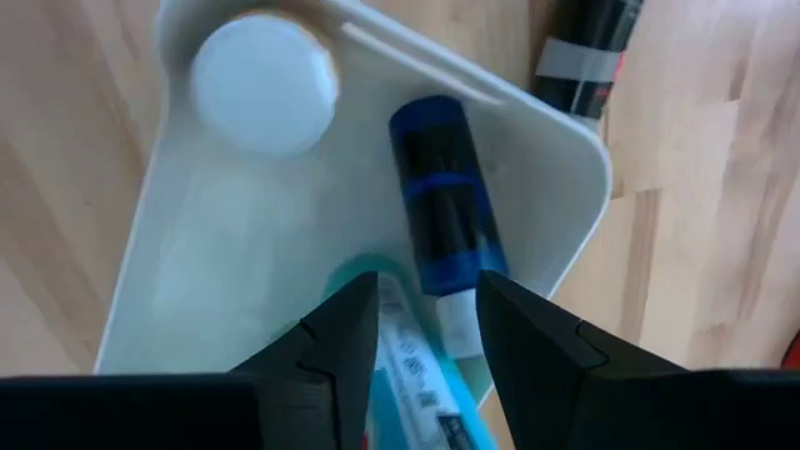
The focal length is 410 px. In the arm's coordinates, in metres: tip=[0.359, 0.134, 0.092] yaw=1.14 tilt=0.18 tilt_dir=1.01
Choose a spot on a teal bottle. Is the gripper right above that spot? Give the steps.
Teal bottle: pixel (406, 338)
Spot straight below the gripper: (399, 215)
Offset right in the picture ~ -0.003 m
Offset up in the picture ~ -0.034 m
Picture right, in the arm's axes = (cos(yaw), sin(yaw)) = (cos(1.14), sin(1.14)) = (0.418, 0.909)
Picture up, in the arm's axes = (-sin(yaw), cos(yaw)) = (-0.909, 0.418)
Move = offset right * picture right + offset up * picture up = -0.003 * (0.418, 0.909) + (-0.034) * (-0.909, 0.418) = (0.030, -0.017) m
Goal = tip + move = (0.359, 0.134) + (0.030, -0.017) = (0.389, 0.117) m
Length of the move = sqrt(0.030**2 + (-0.017)**2) = 0.034 m
Lined up (within 0.02 m)? 0.034 >= 0.02, so no
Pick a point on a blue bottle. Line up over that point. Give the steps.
Blue bottle: pixel (444, 213)
Spot straight below the gripper: (399, 215)
Offset right in the picture ~ 0.014 m
Offset up in the picture ~ 0.004 m
Picture right, in the arm's axes = (cos(yaw), sin(yaw)) = (cos(1.14), sin(1.14)) = (0.418, 0.909)
Picture up, in the arm's axes = (-sin(yaw), cos(yaw)) = (-0.909, 0.418)
Move = offset right * picture right + offset up * picture up = 0.014 * (0.418, 0.909) + 0.004 * (-0.909, 0.418) = (0.002, 0.014) m
Goal = tip + move = (0.359, 0.134) + (0.002, 0.014) = (0.361, 0.148) m
Length of the move = sqrt(0.002**2 + 0.014**2) = 0.014 m
Lined up to begin with (within 0.02 m)? 0.014 < 0.02, so yes
